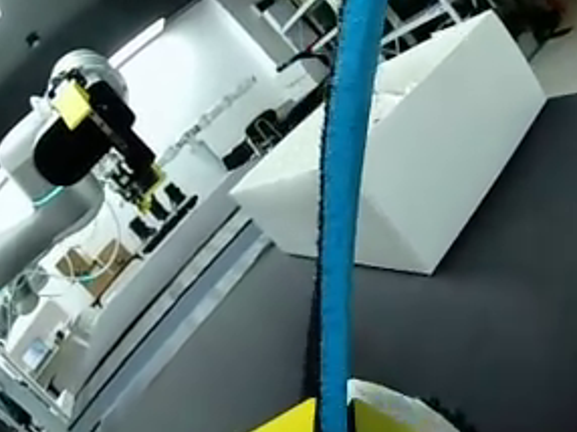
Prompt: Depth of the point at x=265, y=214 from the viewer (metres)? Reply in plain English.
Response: The distance between the lens and the point at x=265, y=214 is 0.628 m.

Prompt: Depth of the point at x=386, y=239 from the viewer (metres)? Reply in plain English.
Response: The distance between the lens and the point at x=386, y=239 is 0.389 m.

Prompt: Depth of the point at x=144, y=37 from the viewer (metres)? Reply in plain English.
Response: The distance between the lens and the point at x=144, y=37 is 4.284 m.

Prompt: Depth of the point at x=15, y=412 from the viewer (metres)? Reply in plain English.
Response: The distance between the lens and the point at x=15, y=412 is 1.648 m.

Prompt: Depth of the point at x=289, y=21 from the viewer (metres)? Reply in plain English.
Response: The distance between the lens and the point at x=289, y=21 is 4.607 m.

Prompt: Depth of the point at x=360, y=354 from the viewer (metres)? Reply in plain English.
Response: The distance between the lens and the point at x=360, y=354 is 0.368 m.

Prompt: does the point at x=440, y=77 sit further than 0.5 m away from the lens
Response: No.

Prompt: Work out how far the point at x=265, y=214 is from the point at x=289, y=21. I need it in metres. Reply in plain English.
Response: Taking depth into account, the point at x=265, y=214 and the point at x=289, y=21 are 4.587 m apart.

